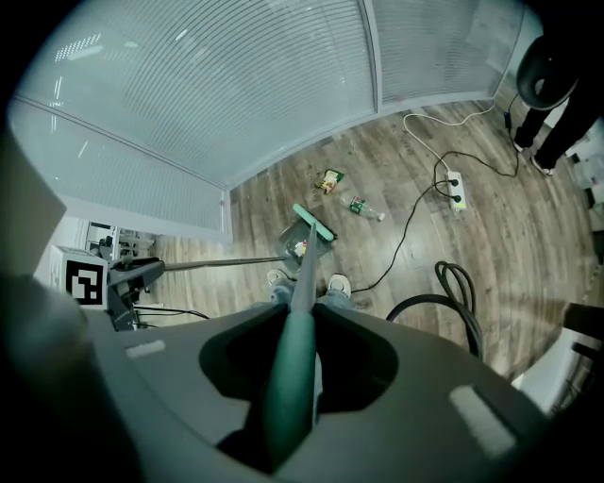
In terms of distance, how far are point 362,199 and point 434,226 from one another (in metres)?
0.377

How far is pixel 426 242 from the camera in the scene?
1.768 feet

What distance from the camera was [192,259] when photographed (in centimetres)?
123.3

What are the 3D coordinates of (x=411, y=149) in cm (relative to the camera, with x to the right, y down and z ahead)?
(60.7, -49.2, 60.2)

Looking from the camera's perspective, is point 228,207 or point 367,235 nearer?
point 367,235

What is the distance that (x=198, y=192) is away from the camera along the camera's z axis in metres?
0.848

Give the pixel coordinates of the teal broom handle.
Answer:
[291, 378]

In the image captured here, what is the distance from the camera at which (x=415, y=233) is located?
0.564m

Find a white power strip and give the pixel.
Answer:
(459, 191)

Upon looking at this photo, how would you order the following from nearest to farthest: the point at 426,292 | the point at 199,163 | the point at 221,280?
the point at 426,292 → the point at 199,163 → the point at 221,280

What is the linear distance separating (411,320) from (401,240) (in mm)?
381

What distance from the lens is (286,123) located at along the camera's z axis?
69.7 cm

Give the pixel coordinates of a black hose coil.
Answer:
[453,293]

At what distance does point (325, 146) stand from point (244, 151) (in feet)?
1.707

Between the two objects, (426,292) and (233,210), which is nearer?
(426,292)

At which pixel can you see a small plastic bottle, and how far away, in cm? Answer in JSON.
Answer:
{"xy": [363, 208], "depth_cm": 63.8}

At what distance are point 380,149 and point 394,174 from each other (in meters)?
0.177

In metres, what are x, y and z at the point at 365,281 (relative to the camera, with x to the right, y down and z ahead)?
(0.298, 0.205, 0.627)

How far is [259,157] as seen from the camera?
0.897m

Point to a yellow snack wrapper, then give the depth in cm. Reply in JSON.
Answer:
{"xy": [329, 180], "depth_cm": 74.2}

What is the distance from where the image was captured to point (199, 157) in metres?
0.723

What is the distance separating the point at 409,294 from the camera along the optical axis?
1.768 ft
